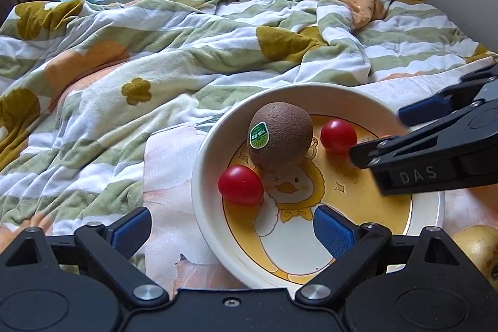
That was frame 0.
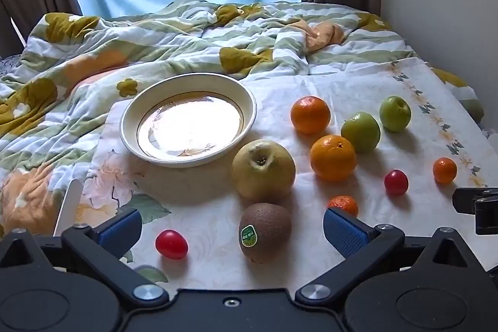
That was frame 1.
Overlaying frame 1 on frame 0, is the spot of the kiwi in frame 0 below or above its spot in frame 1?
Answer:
above
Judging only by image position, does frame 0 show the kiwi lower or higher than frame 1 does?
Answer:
higher
